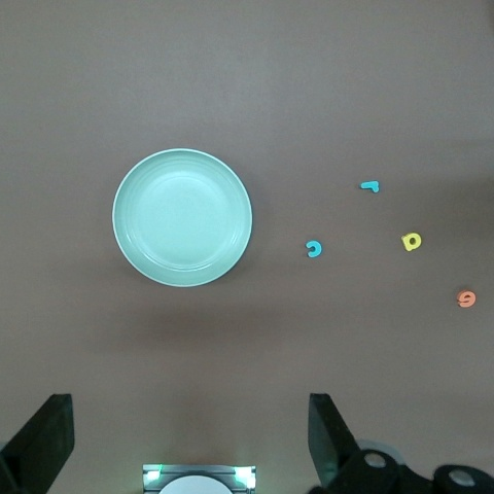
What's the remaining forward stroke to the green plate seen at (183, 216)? 0.429 metres
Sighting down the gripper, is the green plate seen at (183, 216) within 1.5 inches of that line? no
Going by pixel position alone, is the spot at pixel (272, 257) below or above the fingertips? above
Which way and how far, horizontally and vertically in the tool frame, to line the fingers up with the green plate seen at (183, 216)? left 0.040 metres; up 0.076 metres
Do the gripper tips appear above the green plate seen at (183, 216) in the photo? no
